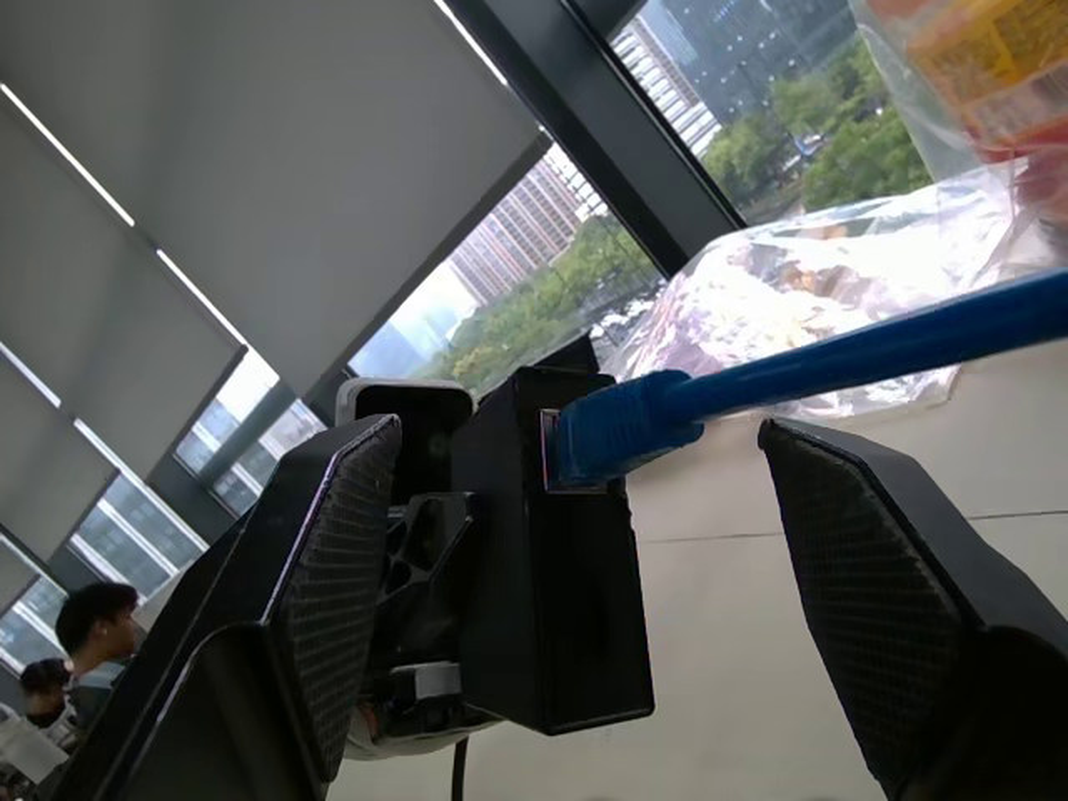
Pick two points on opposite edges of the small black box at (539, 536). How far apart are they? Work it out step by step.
Physical size ~ 6.4 cm
Edge pixels: (520, 369), (562, 731)
Size in pixels = sqrt((562 - 520)**2 + (731 - 369)**2) = 364 px
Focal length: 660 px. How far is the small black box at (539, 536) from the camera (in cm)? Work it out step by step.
Depth = focal length * physical size / size in pixels = 660 * 6.4 / 364 = 11.6 cm
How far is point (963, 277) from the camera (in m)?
0.37
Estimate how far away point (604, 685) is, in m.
0.12
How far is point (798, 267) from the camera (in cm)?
48.3
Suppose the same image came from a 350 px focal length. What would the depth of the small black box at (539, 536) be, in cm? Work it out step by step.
Depth = focal length * physical size / size in pixels = 350 * 6.4 / 364 = 6.2 cm
